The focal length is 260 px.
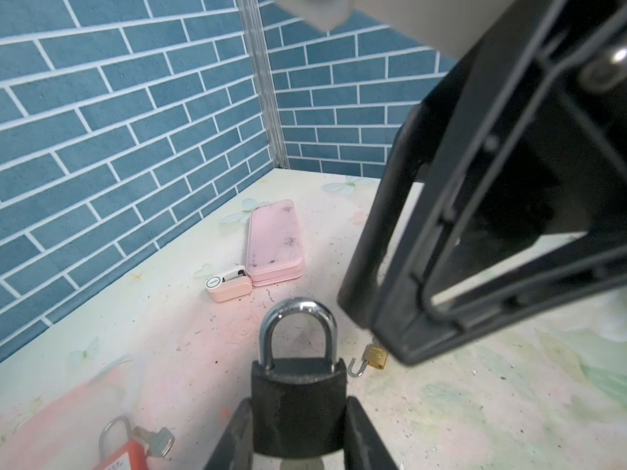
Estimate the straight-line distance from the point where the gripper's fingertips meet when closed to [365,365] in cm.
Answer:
21.2

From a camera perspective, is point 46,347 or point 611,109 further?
point 46,347

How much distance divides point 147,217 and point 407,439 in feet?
1.847

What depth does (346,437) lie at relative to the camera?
0.269ft

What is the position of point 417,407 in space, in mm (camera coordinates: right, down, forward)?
(97, 152, 243)

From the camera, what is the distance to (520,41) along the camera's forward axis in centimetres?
5.9

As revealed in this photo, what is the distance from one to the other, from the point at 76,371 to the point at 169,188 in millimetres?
355

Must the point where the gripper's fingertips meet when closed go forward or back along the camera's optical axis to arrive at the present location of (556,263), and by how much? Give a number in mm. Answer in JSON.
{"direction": "back", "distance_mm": 23}

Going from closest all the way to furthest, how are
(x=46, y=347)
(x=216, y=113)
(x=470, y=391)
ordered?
(x=470, y=391), (x=46, y=347), (x=216, y=113)

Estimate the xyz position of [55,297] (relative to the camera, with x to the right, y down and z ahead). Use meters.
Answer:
(-0.447, 0.101, 0.422)

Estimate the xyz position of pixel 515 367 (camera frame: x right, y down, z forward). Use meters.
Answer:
(0.197, 0.122, 0.262)

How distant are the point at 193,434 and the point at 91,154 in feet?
1.477

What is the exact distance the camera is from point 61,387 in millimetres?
306

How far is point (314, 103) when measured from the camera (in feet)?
2.260

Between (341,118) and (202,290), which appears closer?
(202,290)

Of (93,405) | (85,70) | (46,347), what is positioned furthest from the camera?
(85,70)

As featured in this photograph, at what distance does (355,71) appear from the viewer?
601 millimetres

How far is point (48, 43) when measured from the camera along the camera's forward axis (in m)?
0.378

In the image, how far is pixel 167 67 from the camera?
1.709 ft

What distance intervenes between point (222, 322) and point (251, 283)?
6.5cm

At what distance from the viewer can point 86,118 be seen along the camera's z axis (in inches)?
16.71

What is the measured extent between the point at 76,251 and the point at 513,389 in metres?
0.642

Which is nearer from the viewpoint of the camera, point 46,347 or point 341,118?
point 46,347

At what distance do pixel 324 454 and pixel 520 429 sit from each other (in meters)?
0.238

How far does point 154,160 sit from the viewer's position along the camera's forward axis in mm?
524

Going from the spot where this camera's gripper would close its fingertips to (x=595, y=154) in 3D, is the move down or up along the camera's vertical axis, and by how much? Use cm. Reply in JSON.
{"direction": "up", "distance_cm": 7.5}

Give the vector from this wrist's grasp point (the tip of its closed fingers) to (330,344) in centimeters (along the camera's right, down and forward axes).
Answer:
(1.2, -2.3, -0.1)
